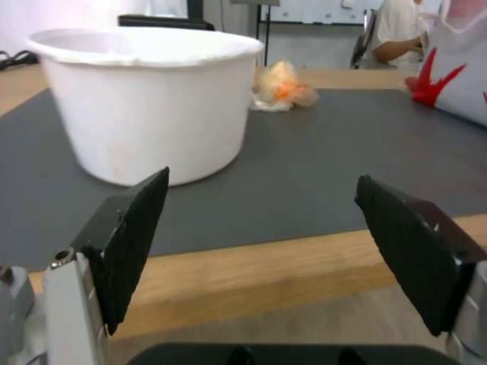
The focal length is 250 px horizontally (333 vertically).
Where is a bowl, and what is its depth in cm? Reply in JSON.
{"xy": [147, 101], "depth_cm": 20.3}
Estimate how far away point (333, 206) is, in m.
0.236
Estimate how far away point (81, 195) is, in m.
0.225
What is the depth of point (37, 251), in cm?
17.3
